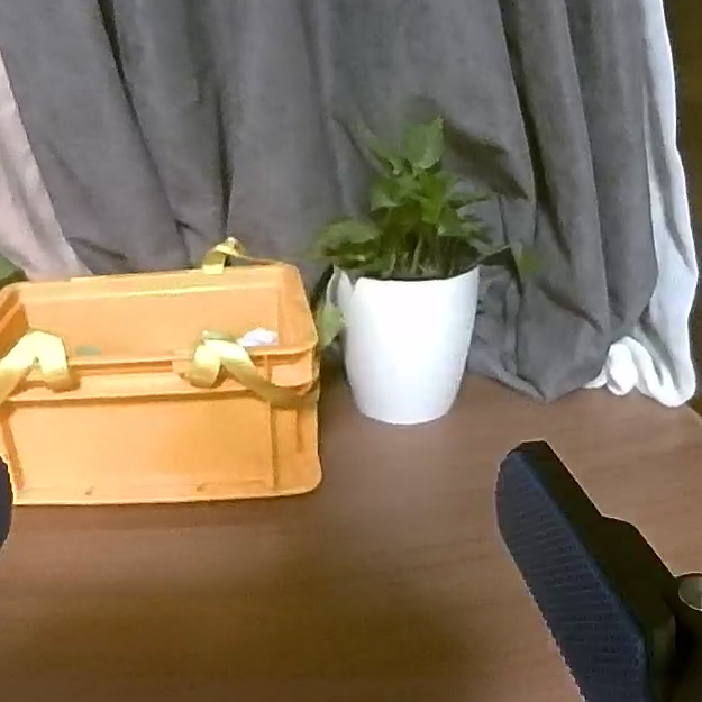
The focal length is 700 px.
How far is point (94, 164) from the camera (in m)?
0.70
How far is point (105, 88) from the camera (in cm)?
66.4
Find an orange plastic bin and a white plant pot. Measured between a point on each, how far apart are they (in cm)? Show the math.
Orange plastic bin: pixel (114, 388), depth: about 50.6 cm
White plant pot: pixel (407, 337), depth: about 60.1 cm
Difference in the image plane: about 24.2 cm
Depth difference = 60.1 - 50.6 = 9.5 cm
Straight-line distance = sqrt(difference in the image plane^2 + depth difference^2) = sqrt(24.2^2 + 9.5^2) = 26.0 cm
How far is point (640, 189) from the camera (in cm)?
57.5
